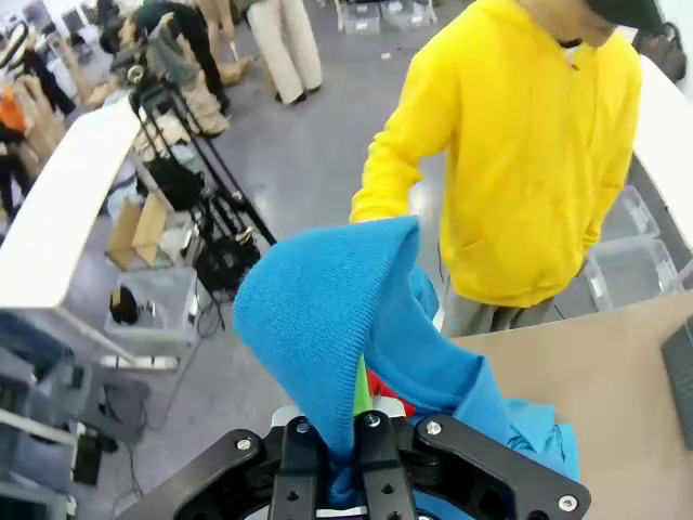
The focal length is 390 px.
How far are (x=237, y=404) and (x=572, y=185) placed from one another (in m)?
1.597

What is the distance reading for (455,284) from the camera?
0.999 m

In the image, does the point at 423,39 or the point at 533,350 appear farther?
the point at 423,39

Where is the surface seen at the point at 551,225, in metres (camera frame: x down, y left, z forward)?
(-0.078, -0.435, 0.750)

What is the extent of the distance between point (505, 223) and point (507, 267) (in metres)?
0.127

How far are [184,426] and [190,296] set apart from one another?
646 mm

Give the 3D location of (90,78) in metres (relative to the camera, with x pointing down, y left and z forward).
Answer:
(-2.329, 3.237, 3.807)

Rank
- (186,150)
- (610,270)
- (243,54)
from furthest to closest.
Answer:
(243,54)
(186,150)
(610,270)

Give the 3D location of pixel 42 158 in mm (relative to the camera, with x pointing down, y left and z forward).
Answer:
(-1011, 2952, 2891)

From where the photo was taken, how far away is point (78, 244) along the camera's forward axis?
117.2 centimetres

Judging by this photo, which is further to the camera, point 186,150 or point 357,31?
point 357,31

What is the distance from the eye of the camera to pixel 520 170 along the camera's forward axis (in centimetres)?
65.7

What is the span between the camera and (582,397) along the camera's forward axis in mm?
690

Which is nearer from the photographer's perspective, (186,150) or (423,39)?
(186,150)

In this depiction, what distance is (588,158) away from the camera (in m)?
0.635

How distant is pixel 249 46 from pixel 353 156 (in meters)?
2.172

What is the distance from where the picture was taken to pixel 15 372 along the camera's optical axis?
1.906 metres

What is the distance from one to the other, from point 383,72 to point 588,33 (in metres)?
2.813

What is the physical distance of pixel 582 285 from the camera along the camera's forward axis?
1713mm

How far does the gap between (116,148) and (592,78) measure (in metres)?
1.716

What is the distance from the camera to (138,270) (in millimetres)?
1985

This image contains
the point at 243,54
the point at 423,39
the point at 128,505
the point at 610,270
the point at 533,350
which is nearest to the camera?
the point at 533,350

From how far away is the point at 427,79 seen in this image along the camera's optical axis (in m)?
0.596
